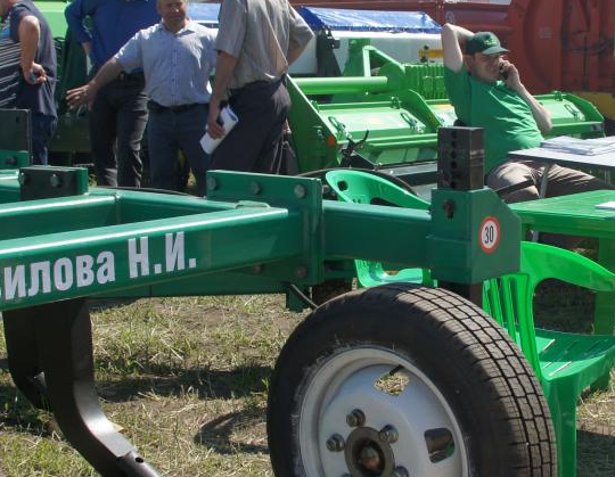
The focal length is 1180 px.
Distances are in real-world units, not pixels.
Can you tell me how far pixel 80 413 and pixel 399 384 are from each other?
0.91m

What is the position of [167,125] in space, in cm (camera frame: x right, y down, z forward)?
(-71, -58, 599)

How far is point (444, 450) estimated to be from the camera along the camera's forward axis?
7.53ft

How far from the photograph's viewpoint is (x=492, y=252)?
2480mm

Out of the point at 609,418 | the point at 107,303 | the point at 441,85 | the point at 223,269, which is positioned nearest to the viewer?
the point at 223,269

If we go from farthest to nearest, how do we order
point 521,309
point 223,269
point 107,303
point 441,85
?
point 441,85
point 107,303
point 521,309
point 223,269

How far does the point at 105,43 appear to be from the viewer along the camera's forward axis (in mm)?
6662

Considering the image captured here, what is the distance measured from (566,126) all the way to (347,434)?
6256 mm

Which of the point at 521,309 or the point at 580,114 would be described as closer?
the point at 521,309

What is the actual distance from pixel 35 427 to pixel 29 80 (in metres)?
2.62

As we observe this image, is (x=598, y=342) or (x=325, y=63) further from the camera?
(x=325, y=63)

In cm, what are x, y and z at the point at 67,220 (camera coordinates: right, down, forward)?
(-55, -4, 270)

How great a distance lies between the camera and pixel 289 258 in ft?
8.74

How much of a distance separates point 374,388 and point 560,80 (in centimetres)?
1094

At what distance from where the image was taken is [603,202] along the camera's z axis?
163 inches

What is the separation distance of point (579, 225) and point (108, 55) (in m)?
3.73

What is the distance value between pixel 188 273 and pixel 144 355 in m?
2.40

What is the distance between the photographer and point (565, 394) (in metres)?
3.11

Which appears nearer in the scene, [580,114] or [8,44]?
[8,44]

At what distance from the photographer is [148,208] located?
2.77m

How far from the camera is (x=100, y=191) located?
2922mm

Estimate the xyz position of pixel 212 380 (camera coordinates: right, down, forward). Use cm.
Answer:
(-36, 54, 444)

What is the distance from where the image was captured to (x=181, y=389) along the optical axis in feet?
14.2
